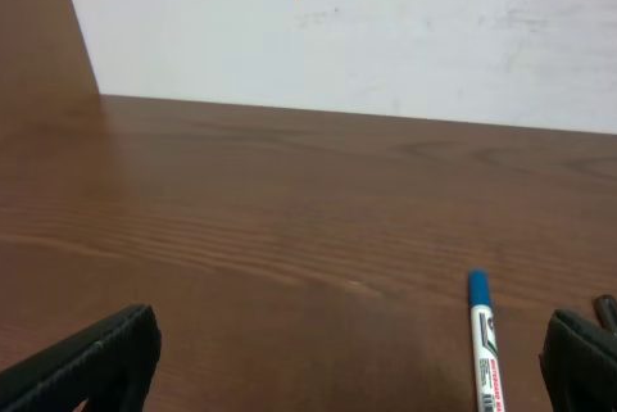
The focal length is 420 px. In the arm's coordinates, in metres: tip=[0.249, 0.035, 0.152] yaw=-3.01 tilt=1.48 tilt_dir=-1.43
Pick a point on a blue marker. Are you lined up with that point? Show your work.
Blue marker: at (486, 344)
Where the gripper would land if lowered vertically: below the image
Offset right in the image ≈ 0.090 m
Offset up in the image ≈ 0.111 m
Image right, in the arm's axes = (cos(yaw), sin(yaw)) = (cos(-3.01), sin(-3.01)) = (-0.991, -0.131)
Image up, in the arm's axes = (-sin(yaw), cos(yaw)) = (0.131, -0.991)
Move = offset right × image right + offset up × image up = 0.090 × (-0.991, -0.131) + 0.111 × (0.131, -0.991) = (-0.075, -0.122) m
New position = tip + move = (0.249, 0.035) + (-0.075, -0.122) = (0.174, -0.087) m
Length of the move = √((-0.075)² + (-0.122)²) = 0.143 m
Lined up (within 0.02 m)? 0.143 ≥ 0.02, so no
